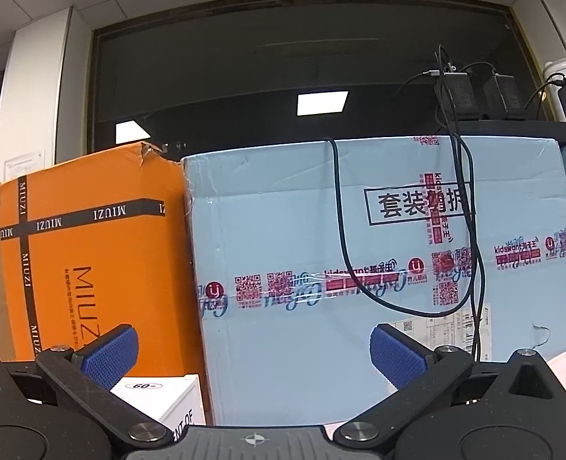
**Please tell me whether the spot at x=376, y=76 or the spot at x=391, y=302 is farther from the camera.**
the spot at x=376, y=76

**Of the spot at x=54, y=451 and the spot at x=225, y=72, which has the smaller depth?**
the spot at x=54, y=451

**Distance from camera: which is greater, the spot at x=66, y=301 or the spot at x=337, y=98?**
the spot at x=337, y=98

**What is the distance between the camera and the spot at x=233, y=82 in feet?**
roughly 8.8 feet

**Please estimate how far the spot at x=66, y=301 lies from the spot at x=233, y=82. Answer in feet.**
roughly 8.8 feet

